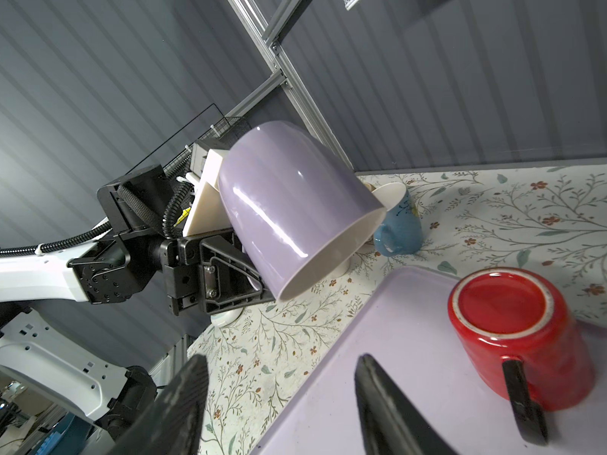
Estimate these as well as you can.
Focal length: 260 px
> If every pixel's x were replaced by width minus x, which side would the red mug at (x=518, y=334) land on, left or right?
left
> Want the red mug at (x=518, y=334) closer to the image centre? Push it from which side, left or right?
right
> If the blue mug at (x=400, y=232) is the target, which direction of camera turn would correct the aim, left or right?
right
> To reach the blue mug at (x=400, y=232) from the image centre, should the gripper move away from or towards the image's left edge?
away from
